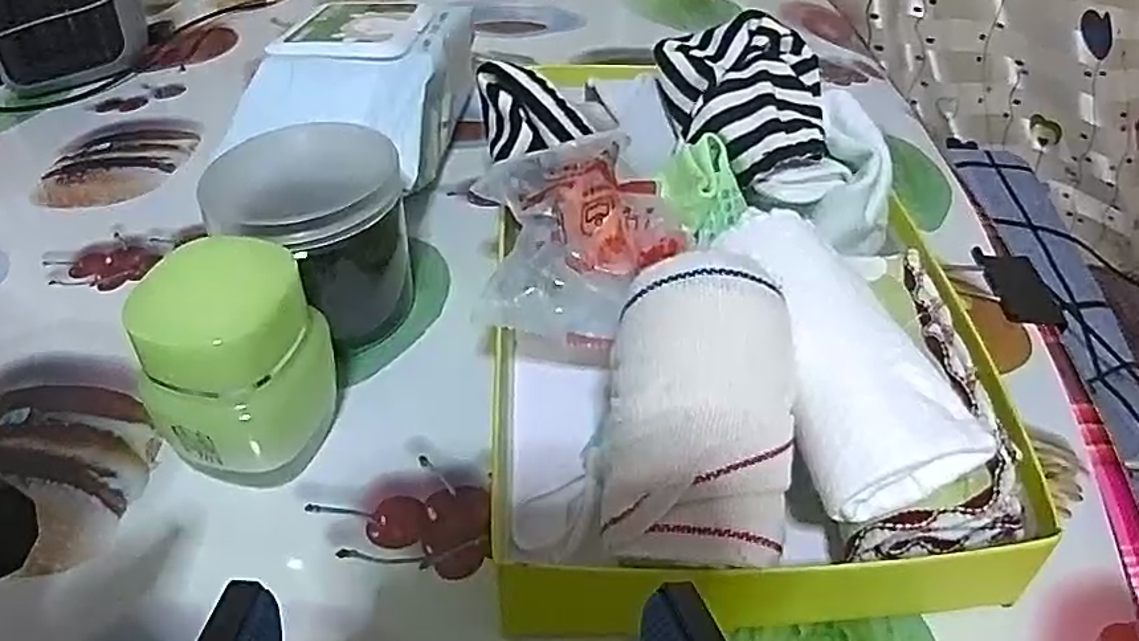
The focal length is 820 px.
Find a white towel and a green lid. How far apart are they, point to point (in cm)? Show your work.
White towel: at (697, 419), depth ~ 17.5 cm
Green lid: at (219, 311), depth ~ 21.1 cm
Gap in the image plane ~ 11.9 cm
Depth gap = 21.1 - 17.5 = 3.6 cm
Distance = sqrt(gap in the image plane**2 + depth gap**2) = sqrt(11.9**2 + 3.6**2) = 12.4 cm
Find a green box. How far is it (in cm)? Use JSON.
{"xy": [542, 597], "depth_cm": 18.9}
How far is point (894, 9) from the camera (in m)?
0.562
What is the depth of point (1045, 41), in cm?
55.8
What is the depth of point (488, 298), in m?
0.246
